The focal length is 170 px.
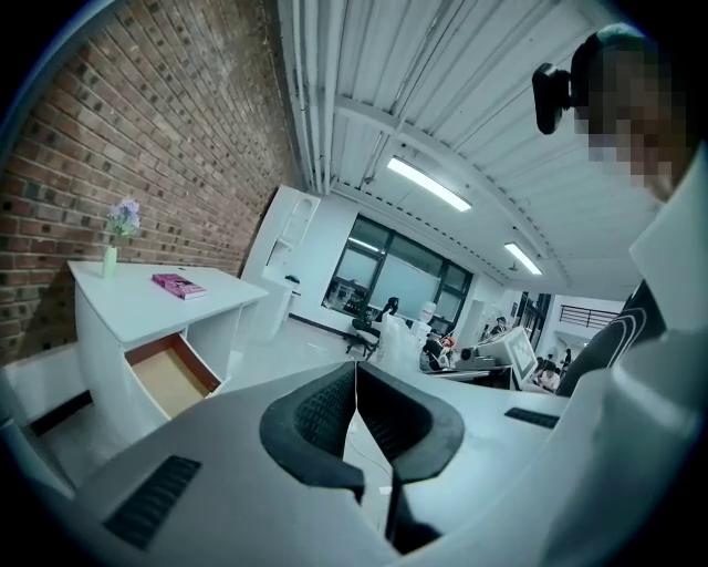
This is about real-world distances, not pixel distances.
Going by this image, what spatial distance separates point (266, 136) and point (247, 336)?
1.997 metres

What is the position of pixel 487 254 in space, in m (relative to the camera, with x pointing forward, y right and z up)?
(3.714, 3.519, 0.740)

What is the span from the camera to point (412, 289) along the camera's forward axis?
408.6cm

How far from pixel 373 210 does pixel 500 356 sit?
12.724 ft

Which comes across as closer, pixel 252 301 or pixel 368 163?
pixel 252 301

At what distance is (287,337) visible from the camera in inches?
97.68

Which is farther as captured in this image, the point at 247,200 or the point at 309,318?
the point at 309,318

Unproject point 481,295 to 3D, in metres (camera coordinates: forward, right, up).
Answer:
(4.162, 3.699, -0.385)

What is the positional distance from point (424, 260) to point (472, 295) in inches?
70.19

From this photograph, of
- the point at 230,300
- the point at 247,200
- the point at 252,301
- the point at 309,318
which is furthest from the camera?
the point at 309,318

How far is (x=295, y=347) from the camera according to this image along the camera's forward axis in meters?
2.292

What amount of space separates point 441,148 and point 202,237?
2.657 meters

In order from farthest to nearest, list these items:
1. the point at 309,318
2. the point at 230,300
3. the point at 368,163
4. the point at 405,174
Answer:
the point at 309,318
the point at 368,163
the point at 405,174
the point at 230,300

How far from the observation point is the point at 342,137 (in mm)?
2087

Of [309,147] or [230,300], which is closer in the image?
[230,300]

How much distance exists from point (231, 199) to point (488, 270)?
5931mm

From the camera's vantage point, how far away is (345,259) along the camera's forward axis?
3.809 metres

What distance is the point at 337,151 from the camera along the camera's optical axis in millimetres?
2386

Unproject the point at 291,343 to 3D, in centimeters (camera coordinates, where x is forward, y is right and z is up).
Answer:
(234.0, -95.4, -93.6)

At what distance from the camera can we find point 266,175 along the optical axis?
164.3cm

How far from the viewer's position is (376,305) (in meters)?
3.929

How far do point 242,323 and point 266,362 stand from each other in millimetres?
574

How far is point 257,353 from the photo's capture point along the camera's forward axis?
66.63 inches
